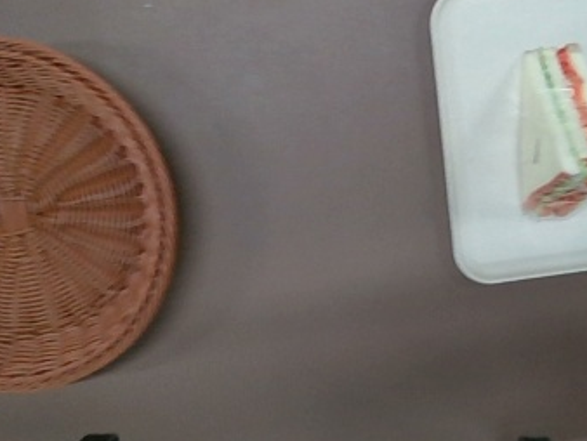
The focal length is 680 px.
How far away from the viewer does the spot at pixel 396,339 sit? Roughly 24.4 inches.
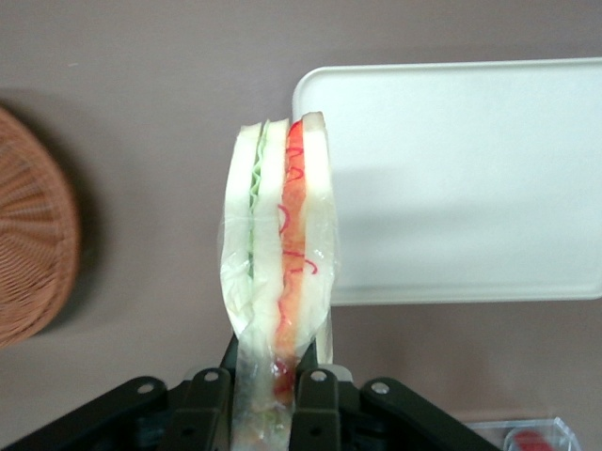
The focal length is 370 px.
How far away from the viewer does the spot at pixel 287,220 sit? Roughly 5.8 inches.
